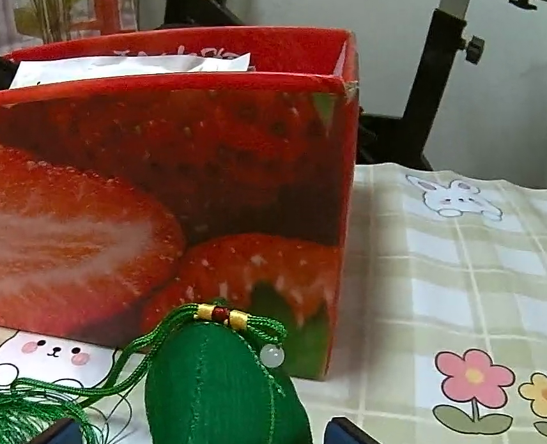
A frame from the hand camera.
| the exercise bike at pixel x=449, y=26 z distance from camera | 79 cm |
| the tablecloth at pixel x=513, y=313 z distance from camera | 25 cm |
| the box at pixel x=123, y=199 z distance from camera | 17 cm |
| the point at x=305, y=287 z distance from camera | 18 cm |
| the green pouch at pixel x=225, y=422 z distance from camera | 13 cm |
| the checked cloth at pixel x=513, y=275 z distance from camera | 28 cm |
